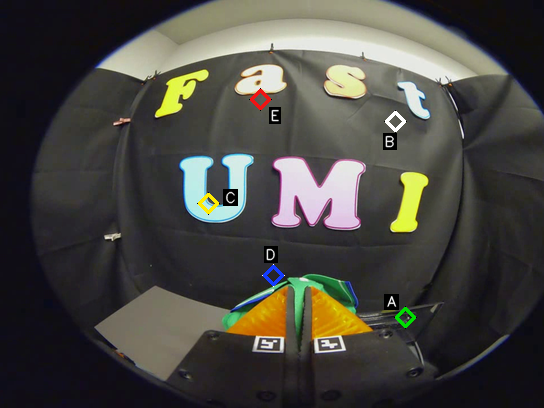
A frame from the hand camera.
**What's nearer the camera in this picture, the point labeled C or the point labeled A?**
point labeled A

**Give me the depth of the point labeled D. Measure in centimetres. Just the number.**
77.7

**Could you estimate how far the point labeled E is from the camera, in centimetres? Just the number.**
69.3

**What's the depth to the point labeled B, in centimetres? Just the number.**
62.7

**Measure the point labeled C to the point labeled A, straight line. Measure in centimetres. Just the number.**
83.8

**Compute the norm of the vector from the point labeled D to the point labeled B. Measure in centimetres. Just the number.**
98.5

